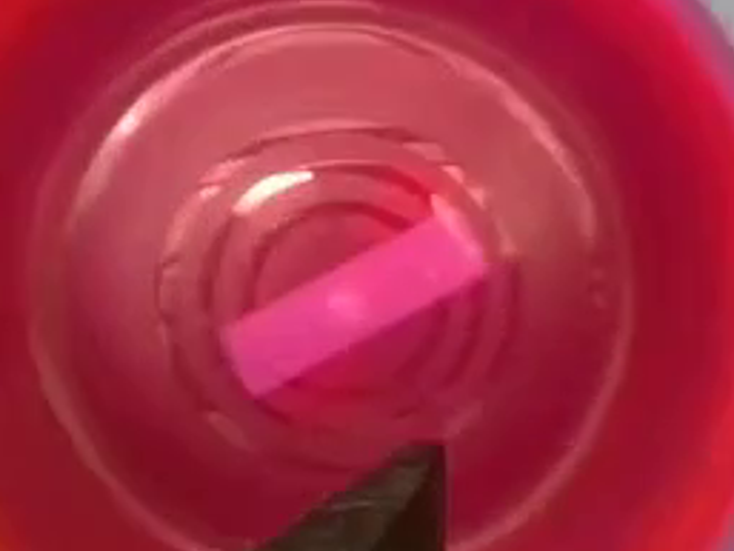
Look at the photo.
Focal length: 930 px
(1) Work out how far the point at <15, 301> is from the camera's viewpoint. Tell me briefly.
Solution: 15.8 cm or so.
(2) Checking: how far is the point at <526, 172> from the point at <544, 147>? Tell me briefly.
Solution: Roughly 0.5 cm in a straight line.
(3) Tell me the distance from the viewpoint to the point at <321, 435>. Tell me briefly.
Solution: Maybe 15.6 cm.
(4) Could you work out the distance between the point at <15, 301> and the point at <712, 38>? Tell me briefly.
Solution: ~13.1 cm
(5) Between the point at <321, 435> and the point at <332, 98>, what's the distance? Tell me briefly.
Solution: That's roughly 5.5 cm.
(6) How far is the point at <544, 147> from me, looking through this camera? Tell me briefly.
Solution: That's 15.6 cm.
